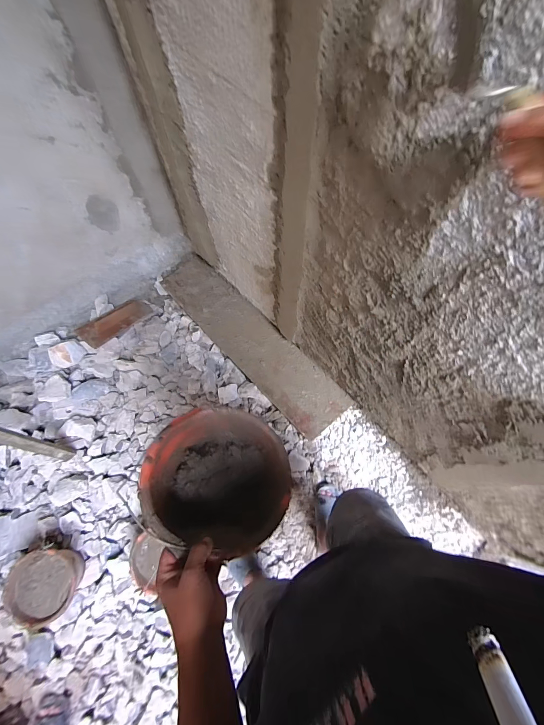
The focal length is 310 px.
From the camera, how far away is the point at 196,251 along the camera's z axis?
2.001 metres

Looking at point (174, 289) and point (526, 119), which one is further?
point (174, 289)

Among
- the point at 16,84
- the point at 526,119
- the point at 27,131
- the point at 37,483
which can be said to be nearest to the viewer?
the point at 526,119

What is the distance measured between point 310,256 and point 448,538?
132.9 centimetres

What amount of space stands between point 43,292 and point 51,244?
0.929 feet

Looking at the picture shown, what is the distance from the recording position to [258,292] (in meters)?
1.618

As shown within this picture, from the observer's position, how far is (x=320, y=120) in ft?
2.004

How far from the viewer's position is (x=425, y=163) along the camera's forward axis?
0.522 m

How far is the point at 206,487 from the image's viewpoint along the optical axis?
584 mm

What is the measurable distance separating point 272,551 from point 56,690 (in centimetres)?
97.3

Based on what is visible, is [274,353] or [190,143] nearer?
[190,143]

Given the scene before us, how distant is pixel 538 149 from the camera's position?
0.330m

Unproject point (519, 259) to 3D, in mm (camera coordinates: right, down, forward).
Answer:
(405, -168, 506)

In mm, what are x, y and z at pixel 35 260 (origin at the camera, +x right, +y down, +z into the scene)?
(-1168, -502, 1532)

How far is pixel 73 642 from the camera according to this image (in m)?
1.264

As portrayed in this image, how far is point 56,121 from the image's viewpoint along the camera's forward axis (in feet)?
3.764

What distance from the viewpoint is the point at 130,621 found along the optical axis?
1264 mm

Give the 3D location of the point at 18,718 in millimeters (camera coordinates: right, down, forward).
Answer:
(-991, 1392, 1210)

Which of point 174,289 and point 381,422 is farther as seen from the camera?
point 174,289

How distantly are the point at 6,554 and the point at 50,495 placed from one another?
27.5 cm

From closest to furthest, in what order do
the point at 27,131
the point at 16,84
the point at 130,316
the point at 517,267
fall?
1. the point at 517,267
2. the point at 16,84
3. the point at 27,131
4. the point at 130,316

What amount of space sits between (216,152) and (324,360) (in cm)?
91.7

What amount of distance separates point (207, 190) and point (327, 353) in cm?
85.2
